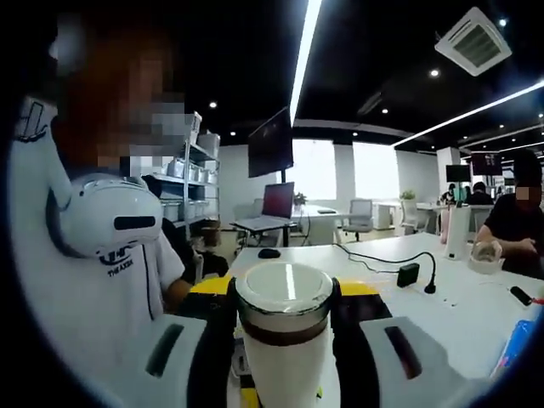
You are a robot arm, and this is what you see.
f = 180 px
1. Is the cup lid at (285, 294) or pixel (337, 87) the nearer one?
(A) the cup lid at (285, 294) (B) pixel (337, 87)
(A) the cup lid at (285, 294)
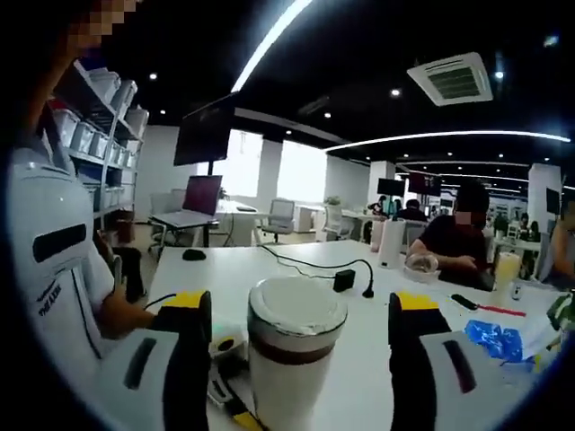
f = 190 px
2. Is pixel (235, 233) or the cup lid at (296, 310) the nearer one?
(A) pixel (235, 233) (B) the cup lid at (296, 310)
(B) the cup lid at (296, 310)
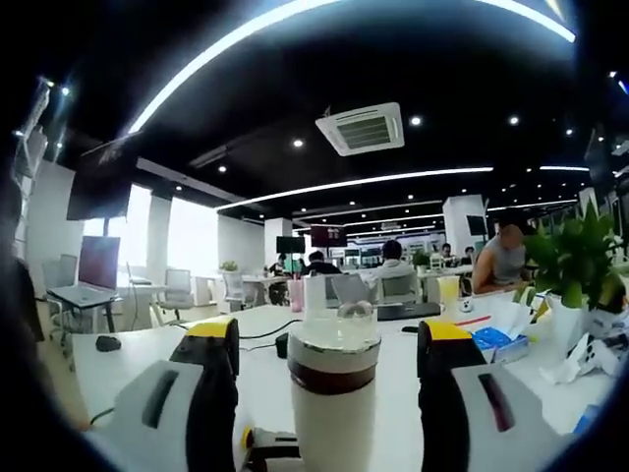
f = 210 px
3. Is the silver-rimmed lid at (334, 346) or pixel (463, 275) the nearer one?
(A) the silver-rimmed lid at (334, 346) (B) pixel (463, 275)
(A) the silver-rimmed lid at (334, 346)
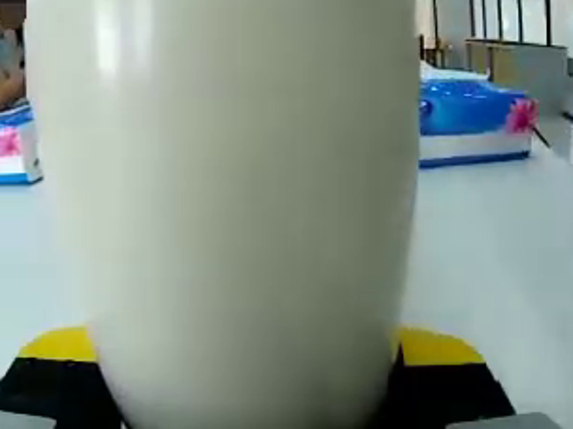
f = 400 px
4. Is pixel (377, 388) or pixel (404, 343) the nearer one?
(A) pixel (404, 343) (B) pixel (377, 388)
(B) pixel (377, 388)
